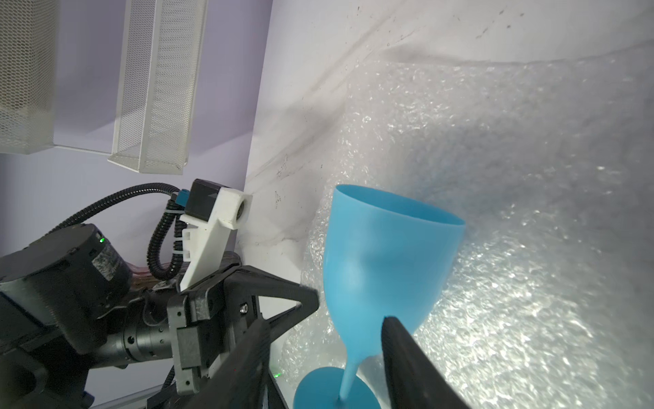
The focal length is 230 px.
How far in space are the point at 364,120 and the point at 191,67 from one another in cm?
31.4

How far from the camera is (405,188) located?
201 millimetres

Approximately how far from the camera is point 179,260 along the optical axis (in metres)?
0.218

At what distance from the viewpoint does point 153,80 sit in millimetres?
321

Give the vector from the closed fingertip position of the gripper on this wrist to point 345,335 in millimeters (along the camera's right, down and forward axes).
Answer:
(14, 29, 51)

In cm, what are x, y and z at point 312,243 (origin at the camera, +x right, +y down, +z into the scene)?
(-1.4, 5.3, 30.2)

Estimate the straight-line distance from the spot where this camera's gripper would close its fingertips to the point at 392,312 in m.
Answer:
0.052

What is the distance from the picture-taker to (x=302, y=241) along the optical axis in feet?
1.060

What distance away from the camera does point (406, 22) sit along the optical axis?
0.216m

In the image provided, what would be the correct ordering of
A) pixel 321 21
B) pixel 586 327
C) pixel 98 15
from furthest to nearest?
pixel 98 15
pixel 321 21
pixel 586 327

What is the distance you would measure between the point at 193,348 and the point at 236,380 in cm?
13.1

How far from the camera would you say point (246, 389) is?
0.071 metres

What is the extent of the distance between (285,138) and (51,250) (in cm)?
29.0

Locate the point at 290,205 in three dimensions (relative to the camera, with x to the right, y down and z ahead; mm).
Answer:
(-51, 7, 358)

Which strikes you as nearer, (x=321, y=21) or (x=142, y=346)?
(x=142, y=346)

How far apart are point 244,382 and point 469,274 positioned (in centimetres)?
15.2

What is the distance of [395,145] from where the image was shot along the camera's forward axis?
0.213 meters

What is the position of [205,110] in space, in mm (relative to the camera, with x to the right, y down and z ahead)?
(-254, -181, 496)

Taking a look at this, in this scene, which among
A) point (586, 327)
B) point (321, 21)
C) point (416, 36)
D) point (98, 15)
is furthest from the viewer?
point (98, 15)

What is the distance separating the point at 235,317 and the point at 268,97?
397 millimetres

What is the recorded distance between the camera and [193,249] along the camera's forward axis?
20.3cm

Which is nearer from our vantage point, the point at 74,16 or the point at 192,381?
the point at 192,381

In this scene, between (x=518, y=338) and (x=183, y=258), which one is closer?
(x=518, y=338)

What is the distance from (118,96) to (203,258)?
38.6 centimetres

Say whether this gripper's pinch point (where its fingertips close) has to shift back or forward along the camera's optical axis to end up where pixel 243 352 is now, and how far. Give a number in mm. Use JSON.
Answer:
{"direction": "back", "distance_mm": 21}

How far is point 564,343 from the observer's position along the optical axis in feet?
0.393

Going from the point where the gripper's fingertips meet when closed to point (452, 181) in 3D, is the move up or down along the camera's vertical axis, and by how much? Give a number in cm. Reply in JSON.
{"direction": "up", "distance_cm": 6.3}
